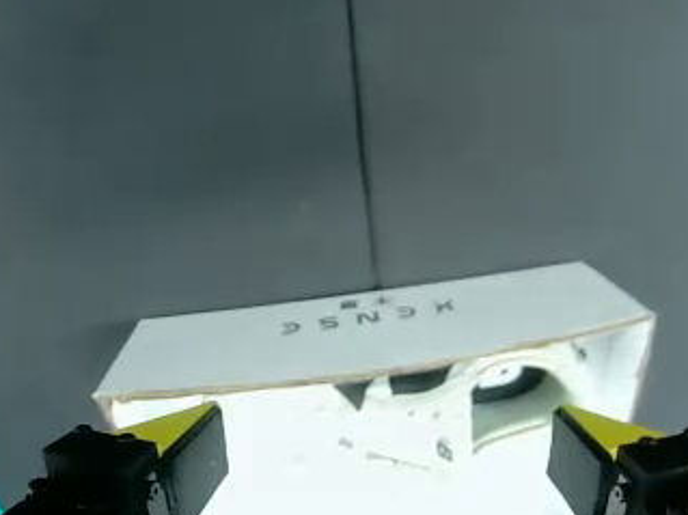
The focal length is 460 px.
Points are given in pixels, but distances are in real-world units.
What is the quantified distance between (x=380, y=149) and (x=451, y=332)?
133 mm

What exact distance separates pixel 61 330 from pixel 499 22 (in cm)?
43.4

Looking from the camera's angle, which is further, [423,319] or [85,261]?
[85,261]

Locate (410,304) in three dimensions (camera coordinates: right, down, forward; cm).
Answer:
(4.7, 3.4, 31.9)

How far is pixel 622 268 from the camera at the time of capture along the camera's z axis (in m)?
0.35

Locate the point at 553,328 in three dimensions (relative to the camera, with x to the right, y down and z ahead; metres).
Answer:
(0.132, 0.046, 0.266)

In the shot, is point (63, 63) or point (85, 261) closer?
point (63, 63)

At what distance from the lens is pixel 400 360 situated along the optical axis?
0.853 feet

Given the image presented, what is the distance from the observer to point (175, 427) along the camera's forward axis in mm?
97

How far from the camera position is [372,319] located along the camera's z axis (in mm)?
307

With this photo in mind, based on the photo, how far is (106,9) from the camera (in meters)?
0.26

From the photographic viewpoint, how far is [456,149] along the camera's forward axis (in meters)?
0.31

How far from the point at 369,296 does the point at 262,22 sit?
8.32 inches

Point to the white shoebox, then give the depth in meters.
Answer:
(372, 330), 0.293 meters

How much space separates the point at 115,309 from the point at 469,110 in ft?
1.03

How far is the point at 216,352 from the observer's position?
0.29m

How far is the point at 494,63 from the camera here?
0.949 ft
